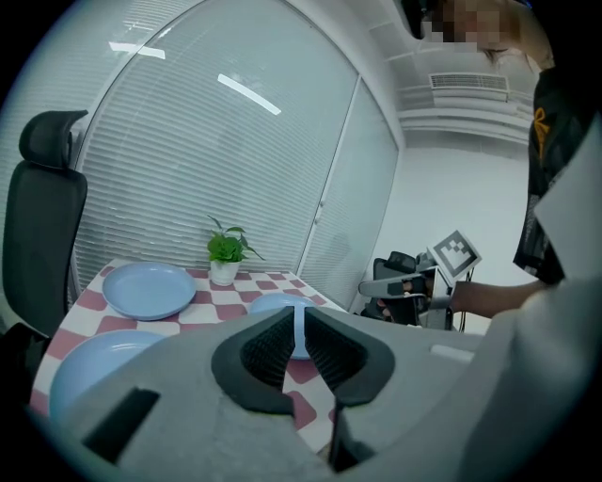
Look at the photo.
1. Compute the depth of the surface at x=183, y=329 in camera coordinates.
21.7 centimeters
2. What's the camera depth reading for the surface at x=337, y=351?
6.8 centimeters
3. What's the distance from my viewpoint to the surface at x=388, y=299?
19.6 centimeters
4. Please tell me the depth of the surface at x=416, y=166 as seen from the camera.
145.6 centimeters
